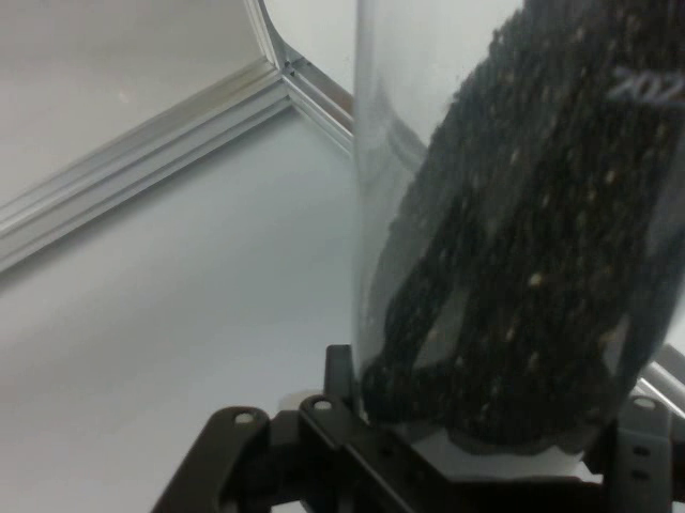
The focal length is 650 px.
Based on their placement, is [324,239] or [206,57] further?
[206,57]

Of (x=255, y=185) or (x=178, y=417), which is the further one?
(x=255, y=185)

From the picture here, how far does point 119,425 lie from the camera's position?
0.707 m

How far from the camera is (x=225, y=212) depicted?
880 millimetres

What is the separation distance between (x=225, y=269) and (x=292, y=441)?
2.295 feet

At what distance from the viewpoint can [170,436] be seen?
2.244 ft

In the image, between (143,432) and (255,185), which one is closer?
(143,432)

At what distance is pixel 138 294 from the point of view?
32.31 inches

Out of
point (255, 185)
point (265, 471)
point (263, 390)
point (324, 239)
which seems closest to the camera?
point (265, 471)

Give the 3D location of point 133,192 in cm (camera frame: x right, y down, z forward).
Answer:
(-29.9, -9.0, 92.8)

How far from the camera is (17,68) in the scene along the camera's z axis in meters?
1.189

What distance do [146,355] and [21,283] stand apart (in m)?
0.247

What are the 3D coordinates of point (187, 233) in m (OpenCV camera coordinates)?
(-0.208, -0.030, 0.869)

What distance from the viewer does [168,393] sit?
718mm

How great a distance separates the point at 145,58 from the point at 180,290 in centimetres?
55.4

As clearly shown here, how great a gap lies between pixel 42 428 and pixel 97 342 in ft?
0.368

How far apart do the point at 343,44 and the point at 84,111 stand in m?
0.667

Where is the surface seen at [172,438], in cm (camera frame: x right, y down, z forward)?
(-17.8, 19.2, 68.2)

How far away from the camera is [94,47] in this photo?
1.201 metres

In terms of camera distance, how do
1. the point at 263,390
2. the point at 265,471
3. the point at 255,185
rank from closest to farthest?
the point at 265,471, the point at 263,390, the point at 255,185

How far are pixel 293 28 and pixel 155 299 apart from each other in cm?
36.7

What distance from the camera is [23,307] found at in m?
0.849

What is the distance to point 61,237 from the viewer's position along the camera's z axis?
0.915m
